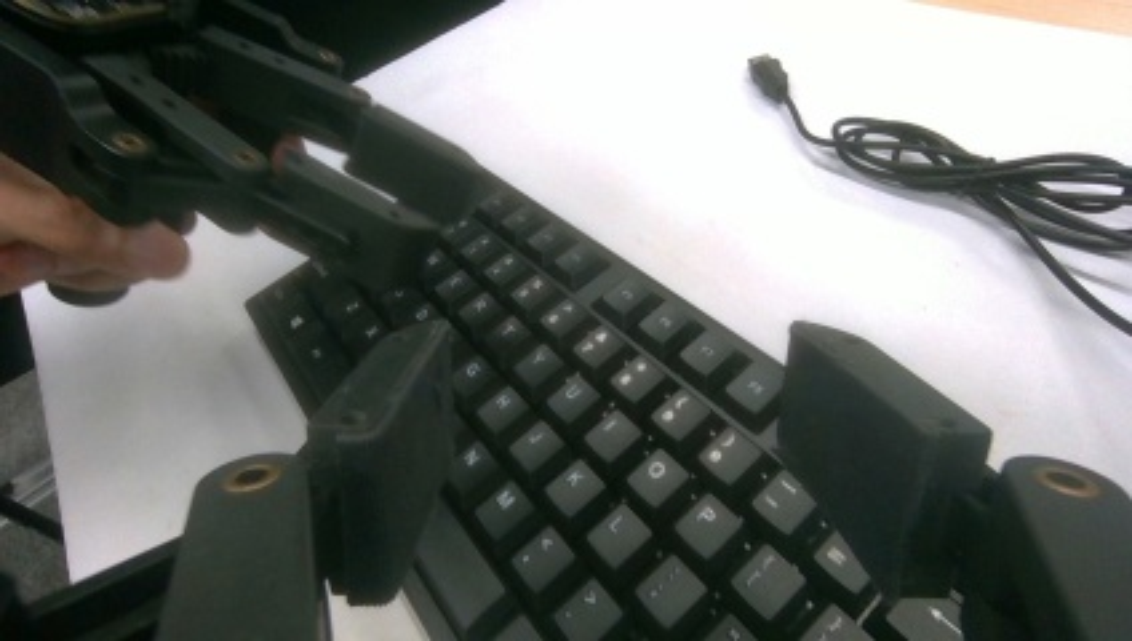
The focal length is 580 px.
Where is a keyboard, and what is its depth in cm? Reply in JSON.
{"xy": [631, 527], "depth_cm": 15.5}
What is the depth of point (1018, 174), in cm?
21.7
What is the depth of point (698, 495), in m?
0.158
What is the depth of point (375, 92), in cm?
40.9
